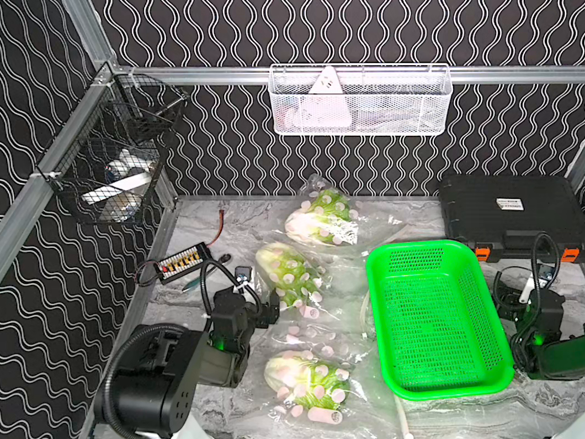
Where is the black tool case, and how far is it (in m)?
(504, 217), 1.101 m
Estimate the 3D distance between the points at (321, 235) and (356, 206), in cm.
12.1
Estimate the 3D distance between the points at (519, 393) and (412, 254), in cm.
38.2
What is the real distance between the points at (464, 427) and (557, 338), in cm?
25.6
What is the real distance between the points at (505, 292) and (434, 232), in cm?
31.8
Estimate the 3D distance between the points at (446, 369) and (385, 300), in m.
0.22
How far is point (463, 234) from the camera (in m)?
1.04
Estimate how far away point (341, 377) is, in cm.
78.3
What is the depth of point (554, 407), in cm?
85.3
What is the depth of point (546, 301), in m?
0.75
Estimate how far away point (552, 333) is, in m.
0.76
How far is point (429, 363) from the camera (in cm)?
90.9
